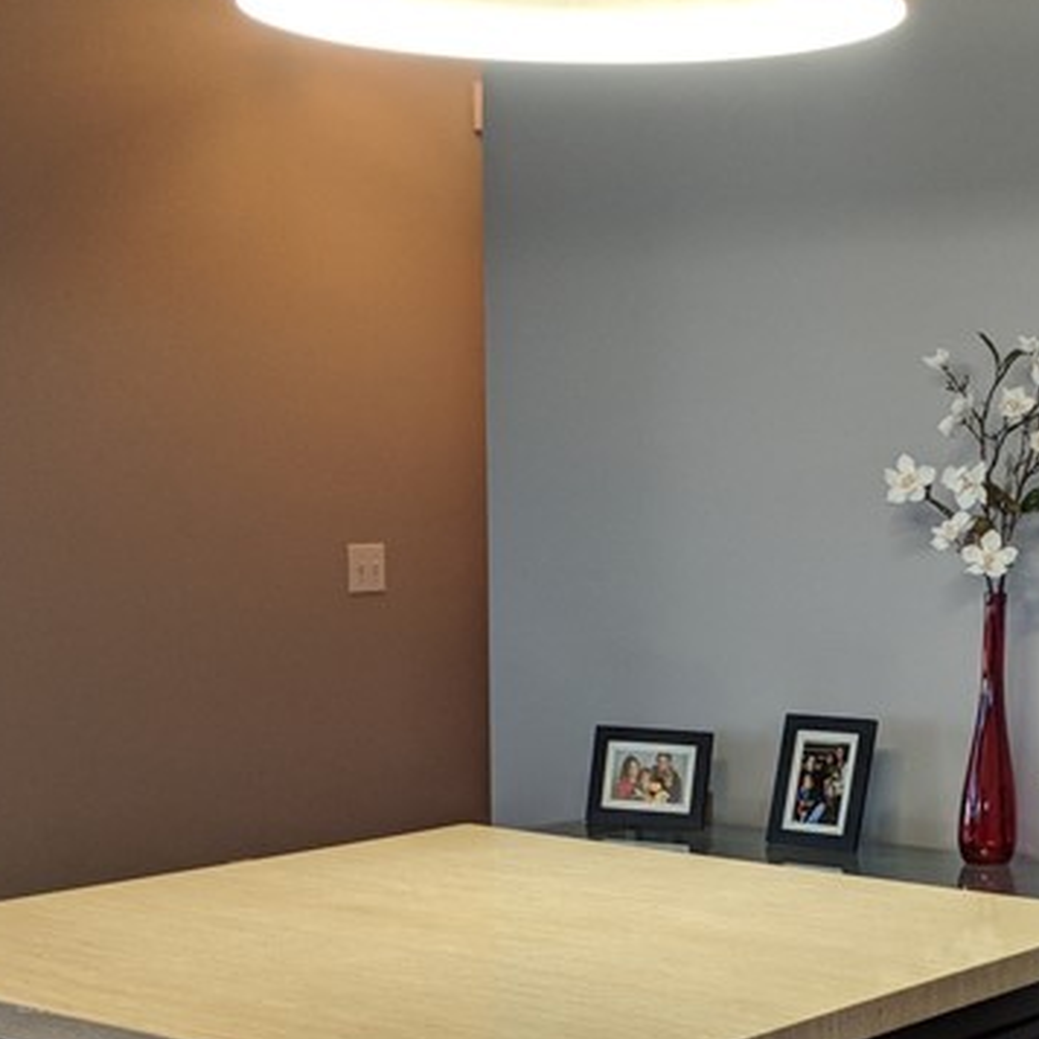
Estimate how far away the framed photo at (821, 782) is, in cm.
378.3
